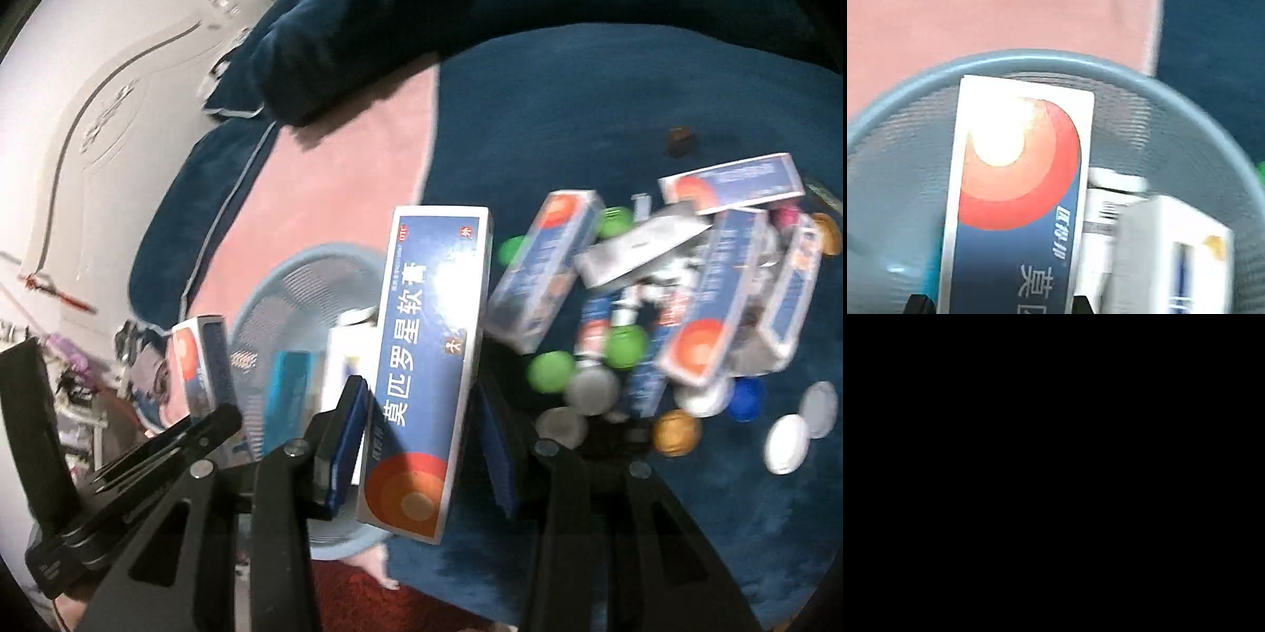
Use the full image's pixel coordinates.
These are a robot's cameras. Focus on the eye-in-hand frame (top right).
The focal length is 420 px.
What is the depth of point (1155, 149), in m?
0.235
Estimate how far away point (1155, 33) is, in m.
0.338
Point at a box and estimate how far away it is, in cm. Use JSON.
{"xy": [1012, 294], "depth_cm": 10.4}
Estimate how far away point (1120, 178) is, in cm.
23.5
